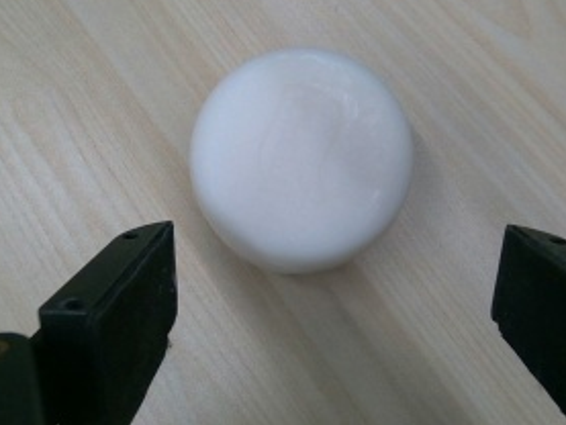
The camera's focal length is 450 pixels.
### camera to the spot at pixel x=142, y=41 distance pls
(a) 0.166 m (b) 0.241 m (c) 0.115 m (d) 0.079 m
a

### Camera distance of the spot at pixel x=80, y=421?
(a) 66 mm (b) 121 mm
a

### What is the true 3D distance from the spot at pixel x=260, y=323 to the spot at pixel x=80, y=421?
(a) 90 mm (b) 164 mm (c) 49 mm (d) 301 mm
a

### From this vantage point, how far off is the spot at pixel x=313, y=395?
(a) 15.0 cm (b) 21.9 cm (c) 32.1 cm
a

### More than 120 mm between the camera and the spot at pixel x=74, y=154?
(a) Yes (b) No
a

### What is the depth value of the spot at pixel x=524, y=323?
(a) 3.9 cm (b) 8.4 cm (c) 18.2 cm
b

